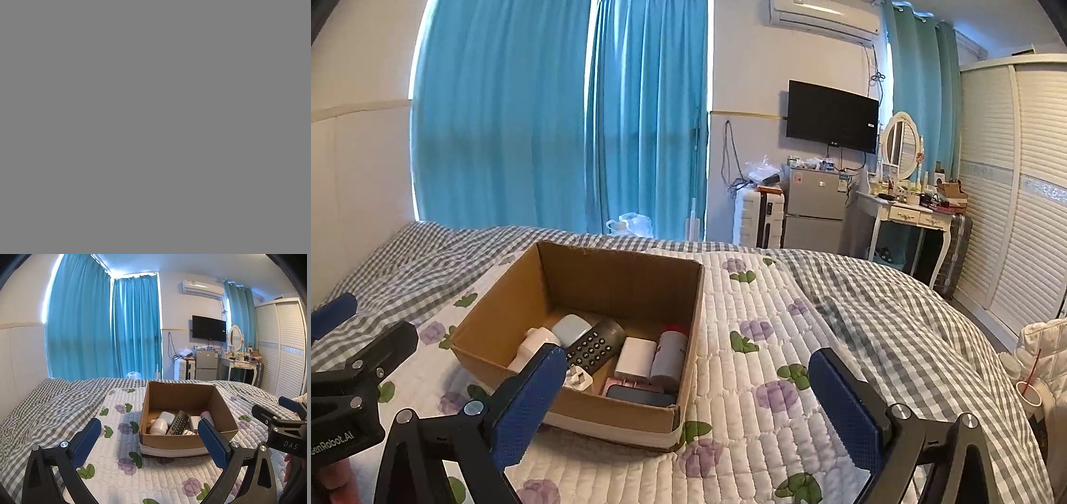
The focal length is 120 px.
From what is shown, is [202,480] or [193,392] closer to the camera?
[202,480]

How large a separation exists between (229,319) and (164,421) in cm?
250.8

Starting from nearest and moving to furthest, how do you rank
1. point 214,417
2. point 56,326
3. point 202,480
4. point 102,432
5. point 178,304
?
point 202,480 → point 102,432 → point 214,417 → point 56,326 → point 178,304

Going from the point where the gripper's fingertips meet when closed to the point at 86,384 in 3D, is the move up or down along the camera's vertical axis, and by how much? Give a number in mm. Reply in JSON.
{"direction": "up", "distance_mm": 41}

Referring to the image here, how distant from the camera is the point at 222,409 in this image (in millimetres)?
272

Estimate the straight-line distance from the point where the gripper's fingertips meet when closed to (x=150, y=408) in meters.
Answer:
0.265

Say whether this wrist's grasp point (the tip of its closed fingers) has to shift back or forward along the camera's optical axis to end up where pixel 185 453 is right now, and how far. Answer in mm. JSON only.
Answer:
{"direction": "forward", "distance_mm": 92}

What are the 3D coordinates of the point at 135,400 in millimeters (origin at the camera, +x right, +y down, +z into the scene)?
(-52, 56, 455)

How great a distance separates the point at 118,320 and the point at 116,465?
7.665 ft

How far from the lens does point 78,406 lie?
0.314m

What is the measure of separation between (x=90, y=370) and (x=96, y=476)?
4.714 ft

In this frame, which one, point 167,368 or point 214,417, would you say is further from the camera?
point 167,368

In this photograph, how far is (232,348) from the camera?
1.770m

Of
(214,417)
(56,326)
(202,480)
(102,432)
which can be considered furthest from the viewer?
(56,326)

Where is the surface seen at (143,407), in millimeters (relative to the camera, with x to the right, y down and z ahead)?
(-11, 46, 253)

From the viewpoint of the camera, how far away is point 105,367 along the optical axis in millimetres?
1862

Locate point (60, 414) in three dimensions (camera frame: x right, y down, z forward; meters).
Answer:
(-0.240, 0.079, 0.250)

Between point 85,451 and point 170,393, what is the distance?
1.042 feet

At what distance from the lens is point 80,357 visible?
1.154m

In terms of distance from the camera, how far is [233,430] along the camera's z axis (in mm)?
190

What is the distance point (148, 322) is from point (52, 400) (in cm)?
209.4

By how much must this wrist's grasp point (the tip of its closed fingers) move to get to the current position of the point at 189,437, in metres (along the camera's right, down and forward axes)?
(0.075, 0.060, 0.062)

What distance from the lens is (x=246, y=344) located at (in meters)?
1.732

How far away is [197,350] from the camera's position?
1.671 m

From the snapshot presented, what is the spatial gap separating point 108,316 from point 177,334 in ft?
4.259

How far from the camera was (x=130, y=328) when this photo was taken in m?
2.052

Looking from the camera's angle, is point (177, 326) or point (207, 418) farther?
point (177, 326)
